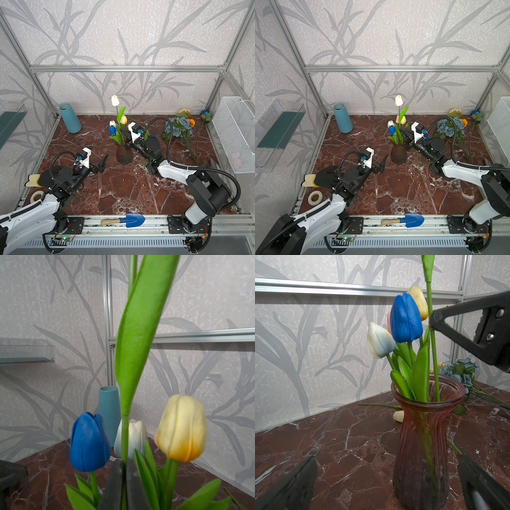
claw alignment to the blue tulip near (x=405, y=318)	1.6cm right, 7.7cm up
fingers to the blue tulip near (x=405, y=318) forward along the gripper's axis	7.5cm
